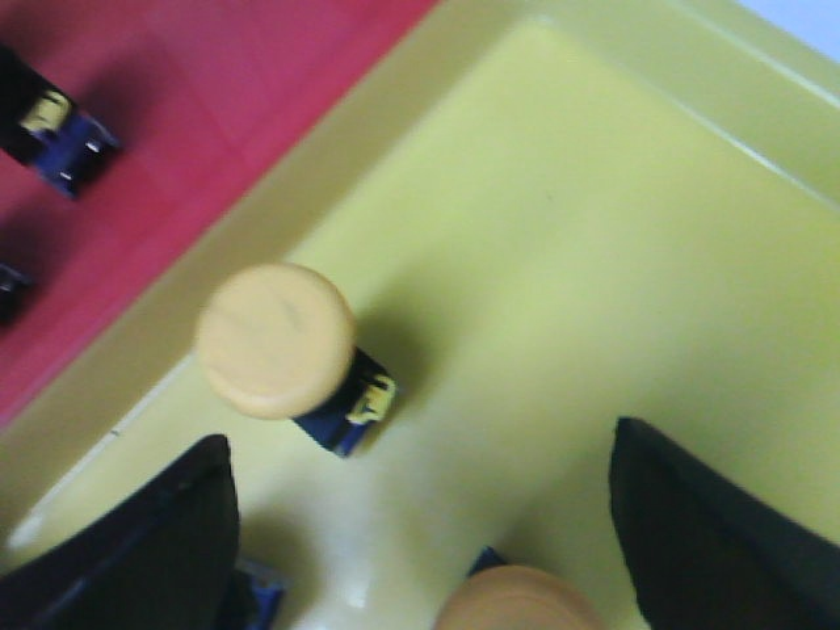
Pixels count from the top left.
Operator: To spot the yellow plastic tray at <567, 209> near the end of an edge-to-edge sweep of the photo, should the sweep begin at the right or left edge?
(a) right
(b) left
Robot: (b) left
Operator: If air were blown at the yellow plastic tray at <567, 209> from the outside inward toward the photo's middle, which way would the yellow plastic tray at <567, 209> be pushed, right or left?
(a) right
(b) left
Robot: (b) left
